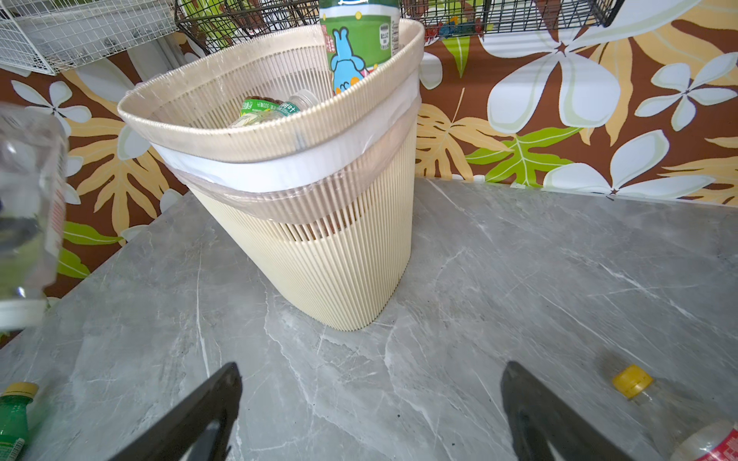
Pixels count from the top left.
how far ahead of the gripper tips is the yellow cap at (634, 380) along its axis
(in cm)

10.4 cm.

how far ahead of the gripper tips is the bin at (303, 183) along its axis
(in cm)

10.8 cm.

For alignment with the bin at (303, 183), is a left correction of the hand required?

Yes.

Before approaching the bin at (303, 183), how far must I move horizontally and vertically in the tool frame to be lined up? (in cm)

Left by 4.5 cm and up by 3.5 cm.

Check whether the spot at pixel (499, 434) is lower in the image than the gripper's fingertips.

Yes.

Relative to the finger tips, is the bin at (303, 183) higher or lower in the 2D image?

Higher.

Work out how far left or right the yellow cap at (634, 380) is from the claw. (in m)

Right by 0.259 m.

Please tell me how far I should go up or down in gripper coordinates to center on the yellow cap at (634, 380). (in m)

Down by 0.147 m.

